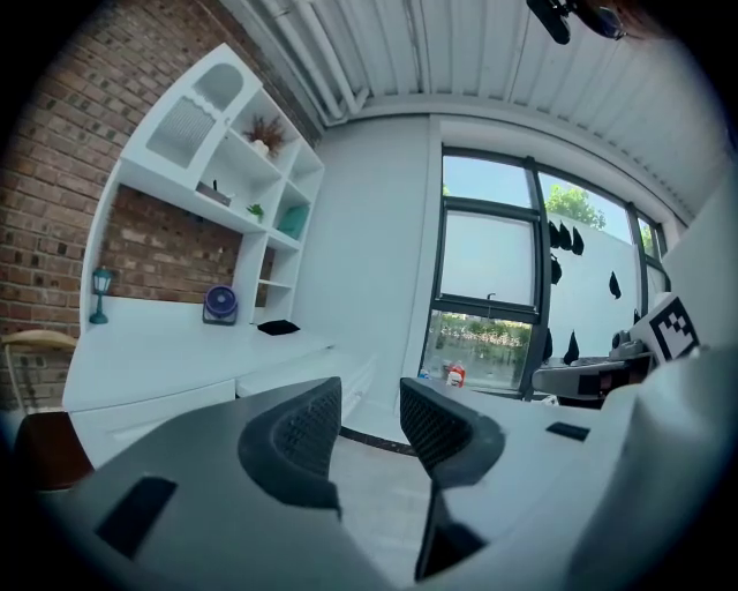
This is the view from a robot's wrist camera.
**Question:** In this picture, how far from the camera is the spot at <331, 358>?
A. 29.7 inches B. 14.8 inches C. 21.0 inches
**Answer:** A

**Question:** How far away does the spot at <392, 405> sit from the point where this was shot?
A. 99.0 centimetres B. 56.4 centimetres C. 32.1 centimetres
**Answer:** A

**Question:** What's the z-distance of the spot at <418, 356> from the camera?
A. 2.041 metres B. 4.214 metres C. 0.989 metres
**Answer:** C

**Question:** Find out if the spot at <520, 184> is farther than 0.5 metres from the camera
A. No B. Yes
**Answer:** B

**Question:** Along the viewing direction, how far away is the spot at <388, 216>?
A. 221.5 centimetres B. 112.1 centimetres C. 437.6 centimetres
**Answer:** B

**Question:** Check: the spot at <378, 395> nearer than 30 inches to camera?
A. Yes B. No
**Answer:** B

